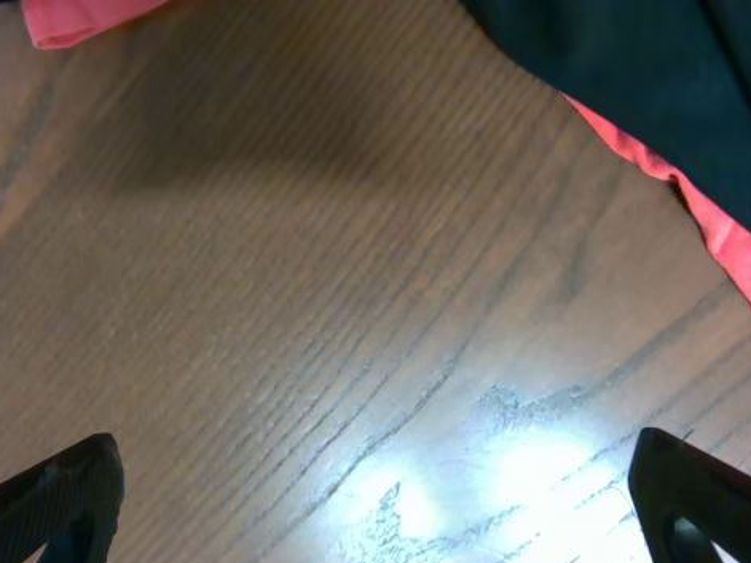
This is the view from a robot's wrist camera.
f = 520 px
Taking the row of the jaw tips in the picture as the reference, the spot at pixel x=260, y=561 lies below it.
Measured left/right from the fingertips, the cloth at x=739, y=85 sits 129 mm right.
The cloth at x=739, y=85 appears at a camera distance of 180 mm.
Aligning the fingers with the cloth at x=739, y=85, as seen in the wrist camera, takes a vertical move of 60 mm up.
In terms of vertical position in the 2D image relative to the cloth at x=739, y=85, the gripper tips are further down.
